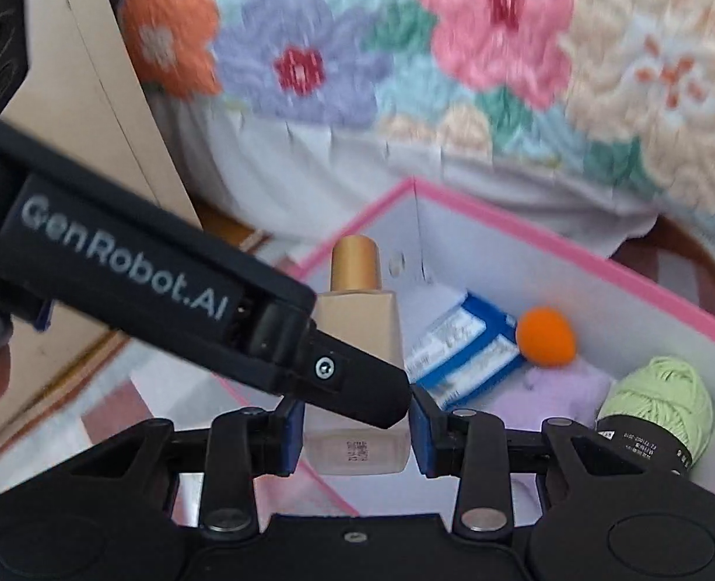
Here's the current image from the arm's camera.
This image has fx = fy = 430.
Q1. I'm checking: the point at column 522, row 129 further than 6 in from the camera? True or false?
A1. true

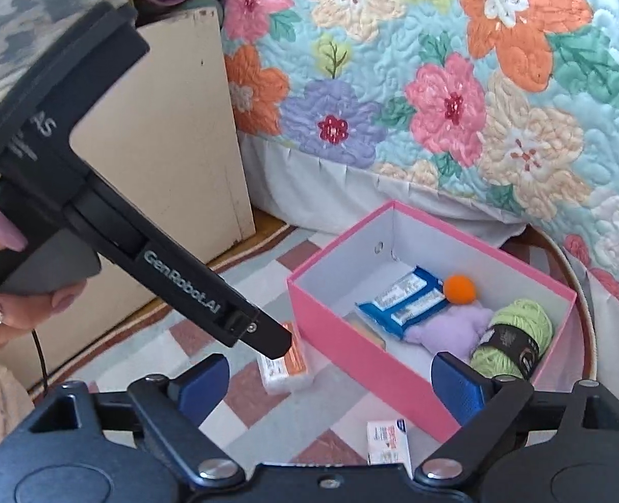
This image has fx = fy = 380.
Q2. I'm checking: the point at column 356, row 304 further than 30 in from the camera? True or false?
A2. false

